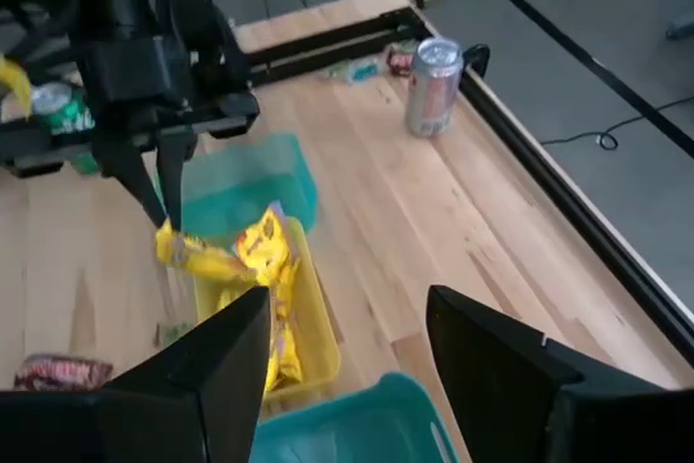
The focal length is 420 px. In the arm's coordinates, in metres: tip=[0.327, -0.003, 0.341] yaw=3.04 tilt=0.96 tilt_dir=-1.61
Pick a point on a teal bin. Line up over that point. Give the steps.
Teal bin: at (377, 426)
Going straight down, the gripper lands at: (360, 456)
Offset right in the picture ≈ 0.018 m
Offset up in the picture ≈ 0.026 m
Picture right, in the arm's axes = (cos(yaw), sin(yaw)) = (cos(3.04), sin(3.04)) = (-0.995, 0.101)
Picture up, in the arm's axes = (-sin(yaw), cos(yaw)) = (-0.101, -0.995)
Move = offset right × picture right + offset up × picture up = 0.018 × (-0.995, 0.101) + 0.026 × (-0.101, -0.995) = (-0.021, -0.024) m
Goal = tip + move = (0.327, -0.003) + (-0.021, -0.024) = (0.306, -0.027) m
Distance to move = √((-0.021)² + (-0.024)²) = 0.032 m
Lined up to begin with (within 0.02 m)? 0.032 ≥ 0.02, so no
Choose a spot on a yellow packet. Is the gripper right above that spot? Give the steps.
Yellow packet: at (185, 252)
Going straight down, the gripper lands at: (360, 456)
Offset right in the picture ≈ -0.122 m
Offset up in the picture ≈ 0.116 m
Picture right, in the arm's axes = (cos(yaw), sin(yaw)) = (cos(3.04), sin(3.04)) = (-0.995, 0.101)
Picture up, in the arm's axes = (-sin(yaw), cos(yaw)) = (-0.101, -0.995)
Move = offset right × picture right + offset up × picture up = -0.122 × (-0.995, 0.101) + 0.116 × (-0.101, -0.995) = (0.110, -0.128) m
Goal = tip + move = (0.327, -0.003) + (0.110, -0.128) = (0.437, -0.131) m
Distance to move = √(0.110² + (-0.128)²) = 0.169 m
Lined up (within 0.02 m)? 0.169 ≥ 0.02, so no
